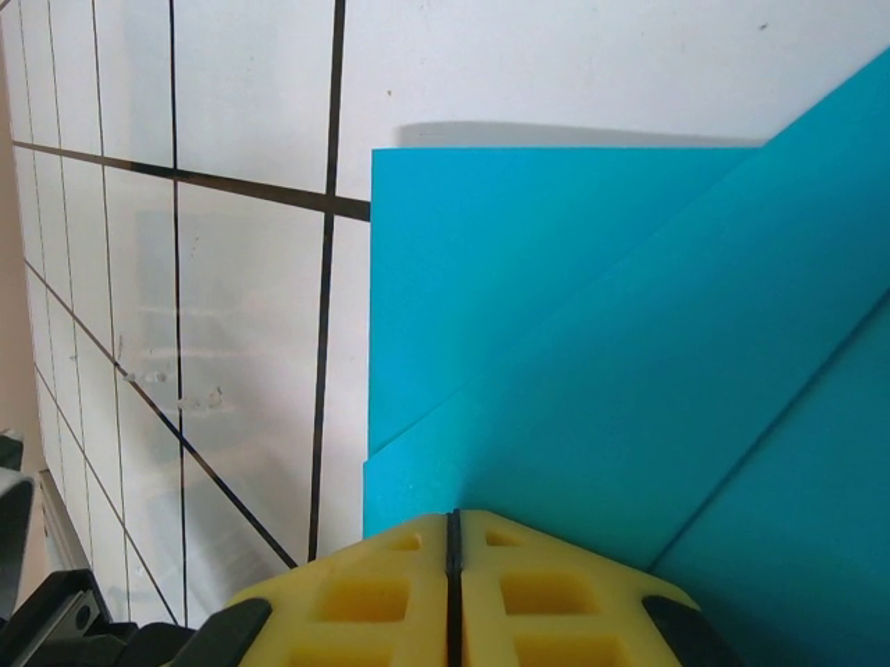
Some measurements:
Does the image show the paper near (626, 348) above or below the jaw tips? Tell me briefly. In the image, the paper near (626, 348) is above the jaw tips.
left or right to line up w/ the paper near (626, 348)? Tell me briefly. From what I can see, right.
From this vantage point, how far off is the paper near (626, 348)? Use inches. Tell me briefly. Looks like 2.7 inches.
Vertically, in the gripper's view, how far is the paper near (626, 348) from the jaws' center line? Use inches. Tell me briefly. Roughly 1.6 inches up.
